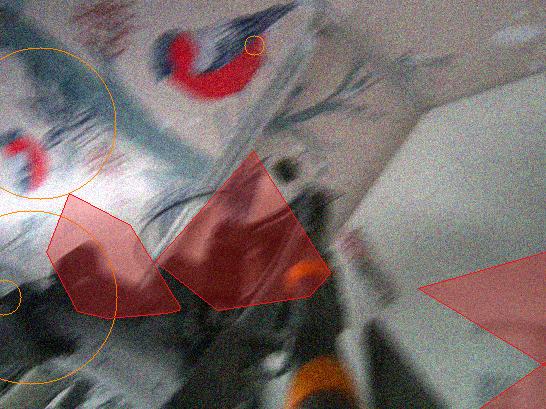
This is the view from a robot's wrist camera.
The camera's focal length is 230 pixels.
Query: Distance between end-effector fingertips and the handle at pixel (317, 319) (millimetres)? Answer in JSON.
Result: {"value_mm": 14}
